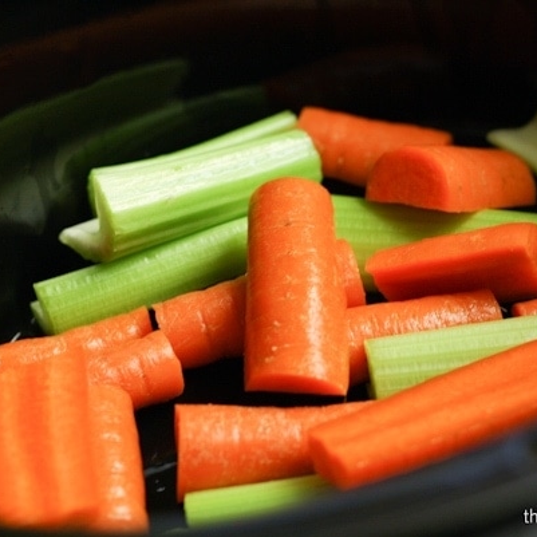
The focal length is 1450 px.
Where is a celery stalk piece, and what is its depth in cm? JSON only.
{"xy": [192, 190], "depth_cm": 45.1}
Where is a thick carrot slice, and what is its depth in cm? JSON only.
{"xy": [442, 417], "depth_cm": 35.8}
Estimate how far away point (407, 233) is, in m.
0.455
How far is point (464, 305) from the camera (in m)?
0.425
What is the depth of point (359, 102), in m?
0.515
